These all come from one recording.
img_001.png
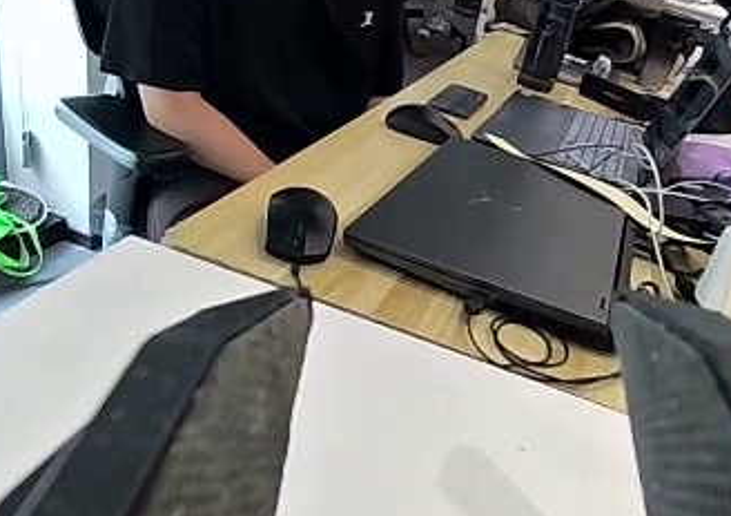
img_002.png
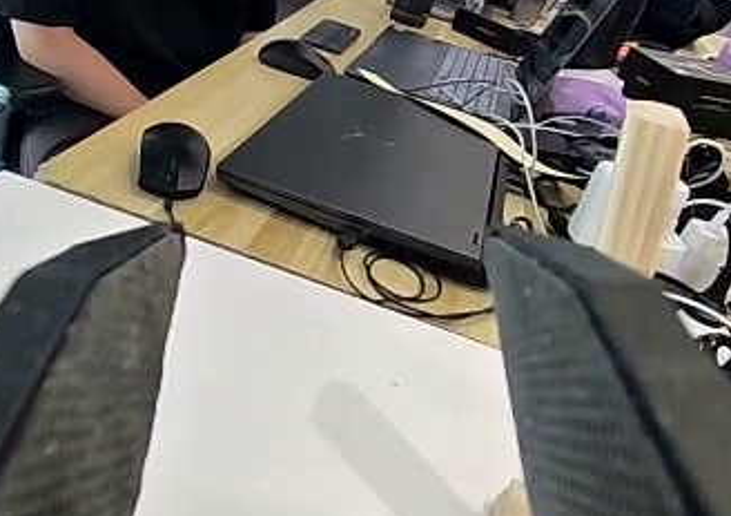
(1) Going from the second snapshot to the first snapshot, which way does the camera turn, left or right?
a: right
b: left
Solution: b: left
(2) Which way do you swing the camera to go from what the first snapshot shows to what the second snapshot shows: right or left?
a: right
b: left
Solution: a: right
